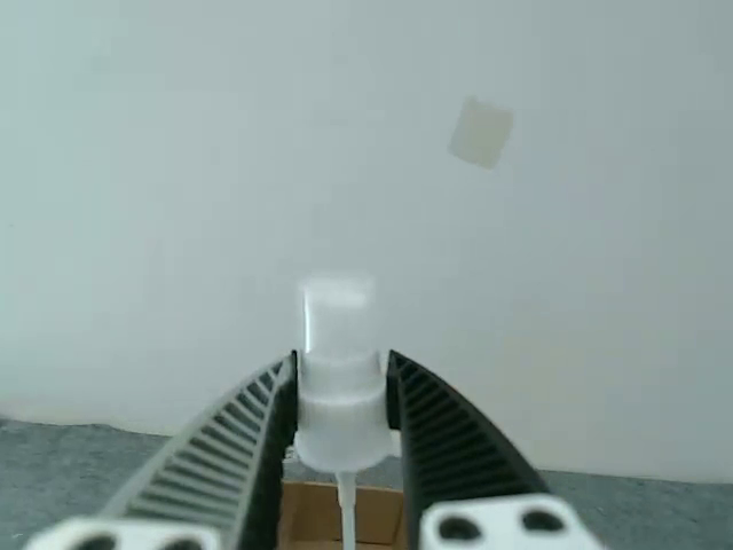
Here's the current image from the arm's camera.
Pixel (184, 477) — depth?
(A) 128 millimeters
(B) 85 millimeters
B
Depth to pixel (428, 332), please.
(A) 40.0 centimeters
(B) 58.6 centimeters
B
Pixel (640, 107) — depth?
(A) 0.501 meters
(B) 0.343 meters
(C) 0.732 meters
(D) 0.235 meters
A
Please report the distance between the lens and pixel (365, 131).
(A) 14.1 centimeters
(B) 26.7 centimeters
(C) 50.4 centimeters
C
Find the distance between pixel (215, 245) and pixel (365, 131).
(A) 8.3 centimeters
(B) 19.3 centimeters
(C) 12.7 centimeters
B
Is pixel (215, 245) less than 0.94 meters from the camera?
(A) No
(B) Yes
B
